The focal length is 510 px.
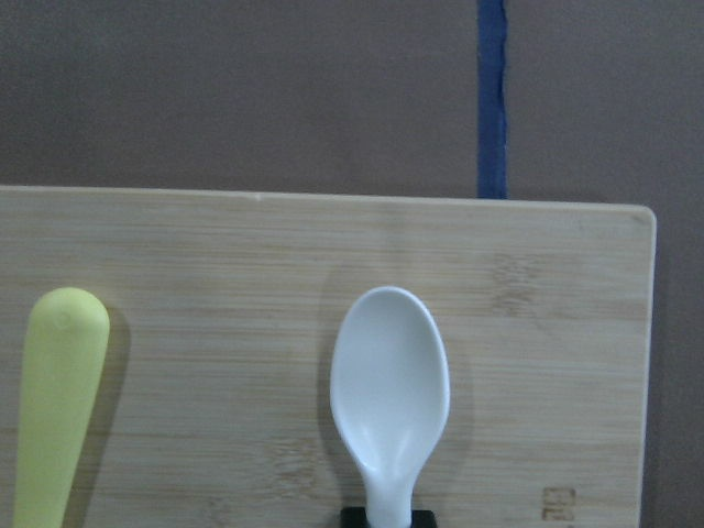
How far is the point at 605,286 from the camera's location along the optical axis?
0.151 m

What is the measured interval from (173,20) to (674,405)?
20.7 cm

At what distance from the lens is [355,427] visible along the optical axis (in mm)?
144

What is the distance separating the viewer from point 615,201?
16.7 cm

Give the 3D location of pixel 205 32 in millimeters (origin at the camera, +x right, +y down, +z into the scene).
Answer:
(-48, -76, 165)

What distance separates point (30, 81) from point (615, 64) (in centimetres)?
19.0

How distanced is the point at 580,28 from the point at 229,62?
0.375ft

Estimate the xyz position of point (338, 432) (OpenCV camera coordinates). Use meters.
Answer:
(-0.004, 0.050, 0.153)

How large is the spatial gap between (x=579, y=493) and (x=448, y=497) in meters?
0.039

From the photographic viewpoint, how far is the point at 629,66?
6.54 inches

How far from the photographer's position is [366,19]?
165 millimetres

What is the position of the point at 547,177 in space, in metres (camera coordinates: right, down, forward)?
(0.063, -0.029, 0.167)

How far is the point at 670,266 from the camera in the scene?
0.168 m

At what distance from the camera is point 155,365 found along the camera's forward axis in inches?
5.98

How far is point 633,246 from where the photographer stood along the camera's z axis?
15.1 centimetres

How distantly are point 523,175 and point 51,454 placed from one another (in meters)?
0.165

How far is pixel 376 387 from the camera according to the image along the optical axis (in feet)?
0.474

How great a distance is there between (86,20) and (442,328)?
0.150 meters
